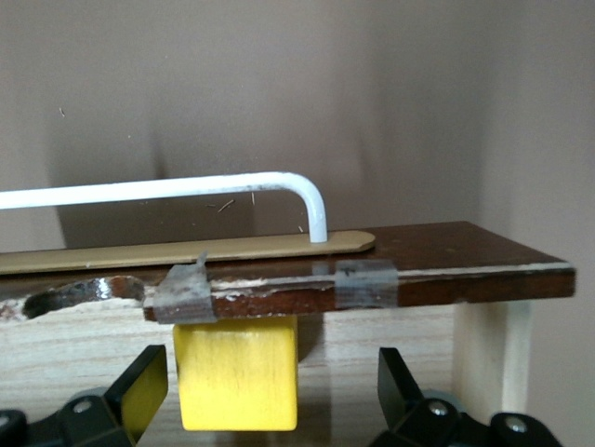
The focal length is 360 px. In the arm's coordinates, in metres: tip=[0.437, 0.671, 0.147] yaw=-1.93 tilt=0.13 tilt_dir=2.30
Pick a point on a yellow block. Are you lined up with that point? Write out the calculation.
Yellow block: pixel (238, 372)
Where the gripper would land: (276, 356)
Offset right in the picture ≈ -0.014 m
Offset up in the picture ≈ 0.002 m
Picture right, in the arm's axes = (cos(yaw), sin(yaw)) = (cos(-1.93), sin(-1.93)) = (-0.352, -0.936)
Picture up, in the arm's axes = (-sin(yaw), cos(yaw)) = (0.936, -0.352)
Move = offset right · picture right + offset up · picture up = -0.014 · (-0.352, -0.936) + 0.002 · (0.936, -0.352) = (0.007, 0.012) m
Target = tip + move = (0.437, 0.671) + (0.007, 0.012) = (0.444, 0.683) m
Distance to move = √(0.007² + 0.012²) = 0.014 m
Lined up (within 0.02 m)? 0.014 < 0.02, so yes
